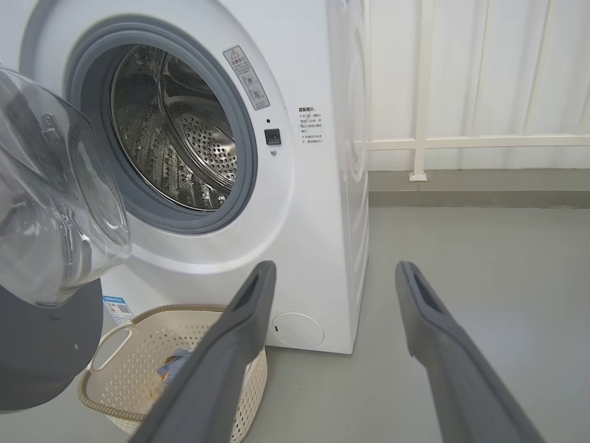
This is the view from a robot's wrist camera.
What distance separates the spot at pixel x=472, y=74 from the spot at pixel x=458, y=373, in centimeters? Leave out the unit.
125.1

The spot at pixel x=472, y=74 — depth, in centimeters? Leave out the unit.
100.9

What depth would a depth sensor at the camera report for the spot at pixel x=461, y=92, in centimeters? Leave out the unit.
104.9

